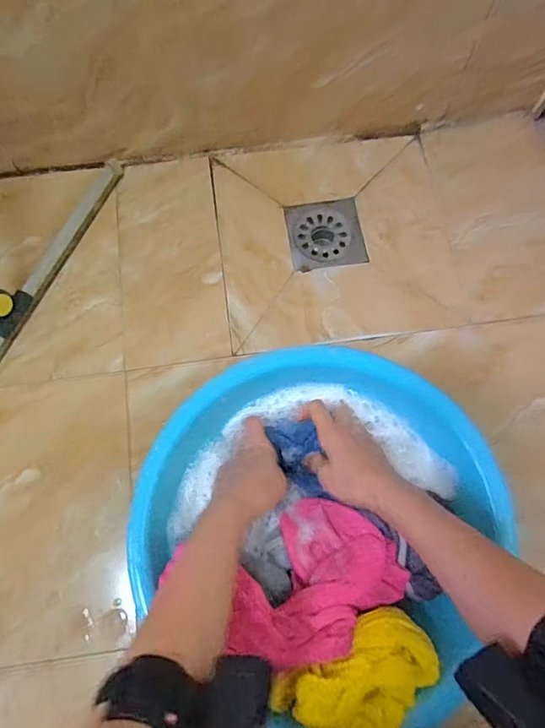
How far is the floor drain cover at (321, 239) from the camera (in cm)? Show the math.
Endpoints: (288, 241), (361, 230)
True size ≈ 10.0 cm
Size in pixels = √((361 - 288)² + (241 - 230)²) = 74 px
Focal length ≈ 480 px
Depth = focal length · true size / size in pixels = 480 · 10.0 / 74 = 64.9 cm
